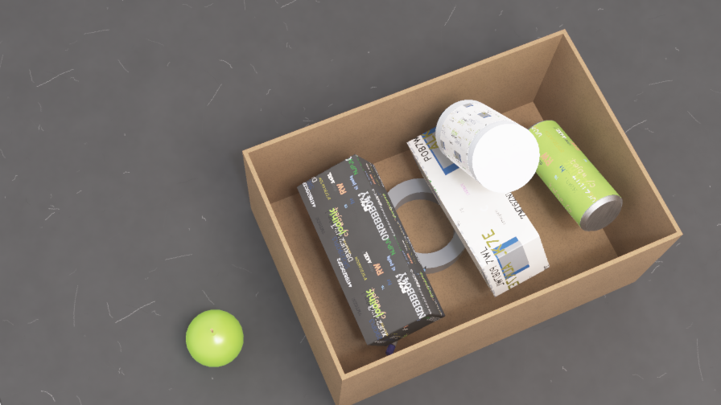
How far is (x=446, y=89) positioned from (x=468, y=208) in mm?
138

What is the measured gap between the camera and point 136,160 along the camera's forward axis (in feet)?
4.102

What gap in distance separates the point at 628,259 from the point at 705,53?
1.334 ft

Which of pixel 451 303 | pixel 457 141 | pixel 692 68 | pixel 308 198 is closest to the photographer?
pixel 457 141

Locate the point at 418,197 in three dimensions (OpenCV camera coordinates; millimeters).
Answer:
(68, -6, 1238)

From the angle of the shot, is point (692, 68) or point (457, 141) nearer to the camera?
point (457, 141)

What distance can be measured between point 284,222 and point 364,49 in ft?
0.834

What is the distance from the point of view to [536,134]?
1.160 metres

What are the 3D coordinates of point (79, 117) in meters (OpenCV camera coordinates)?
(-0.342, -0.103, 1.267)

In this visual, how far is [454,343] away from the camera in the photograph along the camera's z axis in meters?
1.076

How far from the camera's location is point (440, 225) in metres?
1.235

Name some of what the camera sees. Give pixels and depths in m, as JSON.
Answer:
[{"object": "can", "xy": [574, 178], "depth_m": 1.116}, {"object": "box", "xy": [482, 219], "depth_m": 1.094}, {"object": "bottle", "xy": [488, 145], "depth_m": 0.992}]

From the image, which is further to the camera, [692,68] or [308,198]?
[692,68]

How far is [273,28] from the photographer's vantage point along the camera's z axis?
1.323 m

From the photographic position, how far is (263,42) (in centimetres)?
131.5

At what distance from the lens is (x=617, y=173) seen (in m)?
1.146

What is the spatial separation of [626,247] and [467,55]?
31.8 cm

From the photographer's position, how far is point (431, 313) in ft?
3.514
